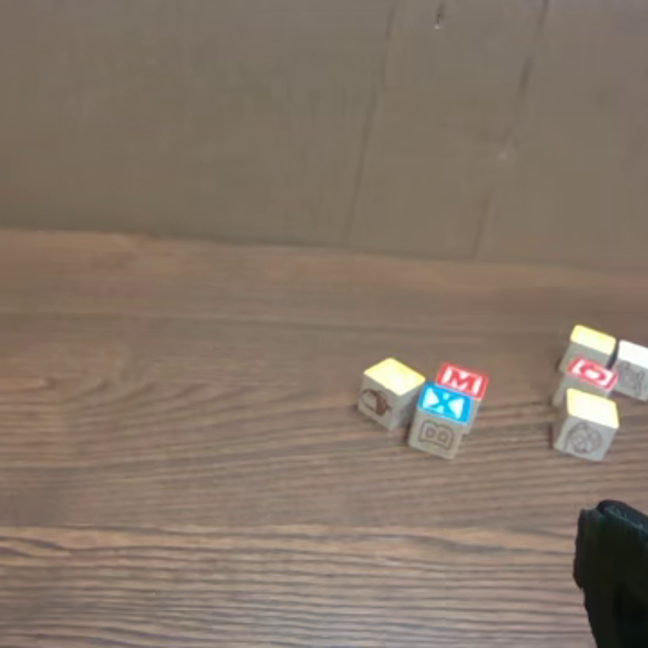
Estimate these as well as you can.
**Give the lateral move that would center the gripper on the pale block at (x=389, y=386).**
7.6 centimeters right, more or less.

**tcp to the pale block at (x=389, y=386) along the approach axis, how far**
About 24.7 centimeters.

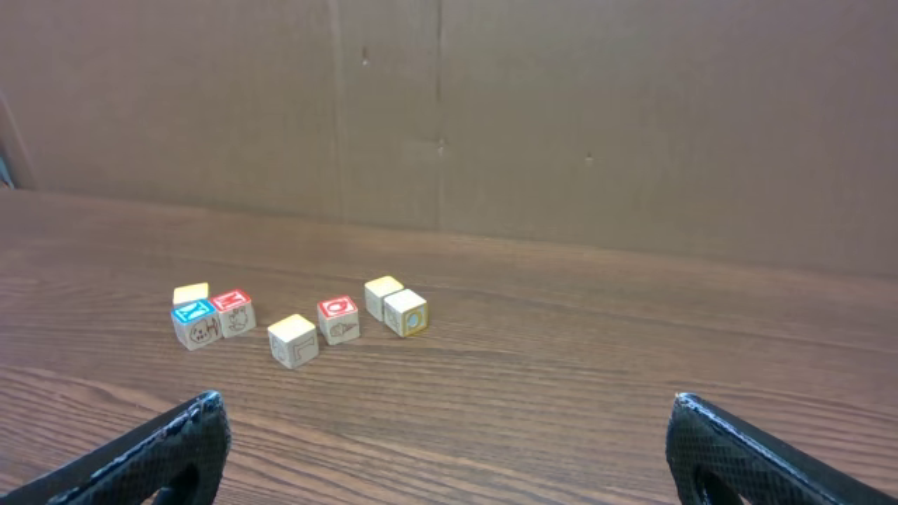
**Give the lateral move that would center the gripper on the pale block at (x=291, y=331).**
13.2 centimeters left, more or less.

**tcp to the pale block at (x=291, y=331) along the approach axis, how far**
About 24.9 centimeters.

